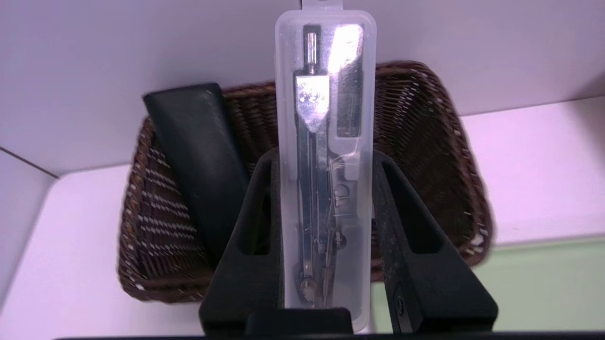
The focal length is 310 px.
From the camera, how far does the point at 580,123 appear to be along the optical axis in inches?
13.58

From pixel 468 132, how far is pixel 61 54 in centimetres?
43.1

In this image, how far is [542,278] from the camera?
27.5cm

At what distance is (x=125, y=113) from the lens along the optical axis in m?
0.341

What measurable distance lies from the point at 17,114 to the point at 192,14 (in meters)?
0.249

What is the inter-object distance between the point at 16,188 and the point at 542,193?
630 millimetres

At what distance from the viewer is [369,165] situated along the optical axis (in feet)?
0.384

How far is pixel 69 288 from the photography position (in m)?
0.353

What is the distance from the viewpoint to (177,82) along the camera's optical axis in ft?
1.011

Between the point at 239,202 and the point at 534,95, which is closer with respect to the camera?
the point at 239,202

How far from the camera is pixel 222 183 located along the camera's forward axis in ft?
0.946

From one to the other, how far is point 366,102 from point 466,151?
0.169 meters

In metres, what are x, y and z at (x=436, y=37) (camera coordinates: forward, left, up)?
(0.278, -0.125, 0.120)

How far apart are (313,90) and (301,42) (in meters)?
0.017

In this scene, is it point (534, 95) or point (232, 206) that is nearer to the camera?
point (232, 206)

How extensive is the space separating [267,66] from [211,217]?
15.6 centimetres

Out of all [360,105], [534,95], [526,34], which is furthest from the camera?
[534,95]

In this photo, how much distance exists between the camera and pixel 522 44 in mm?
289

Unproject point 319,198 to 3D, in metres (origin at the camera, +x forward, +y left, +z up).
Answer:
(0.118, -0.008, -0.012)

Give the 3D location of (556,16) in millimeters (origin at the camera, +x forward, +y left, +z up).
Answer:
(266, -226, 133)

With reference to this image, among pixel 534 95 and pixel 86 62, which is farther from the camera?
pixel 534 95

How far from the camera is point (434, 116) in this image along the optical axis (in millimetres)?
273

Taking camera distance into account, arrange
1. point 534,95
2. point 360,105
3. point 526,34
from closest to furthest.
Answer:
point 360,105
point 526,34
point 534,95
